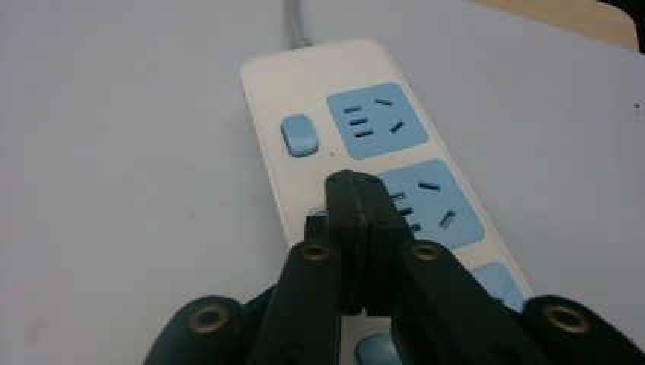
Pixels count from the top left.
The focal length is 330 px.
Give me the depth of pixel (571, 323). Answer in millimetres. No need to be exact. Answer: 55 mm
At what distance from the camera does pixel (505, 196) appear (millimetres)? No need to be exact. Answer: 155 mm
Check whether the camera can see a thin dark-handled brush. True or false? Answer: false
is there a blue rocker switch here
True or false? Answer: true
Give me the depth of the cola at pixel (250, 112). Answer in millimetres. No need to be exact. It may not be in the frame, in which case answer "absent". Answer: absent
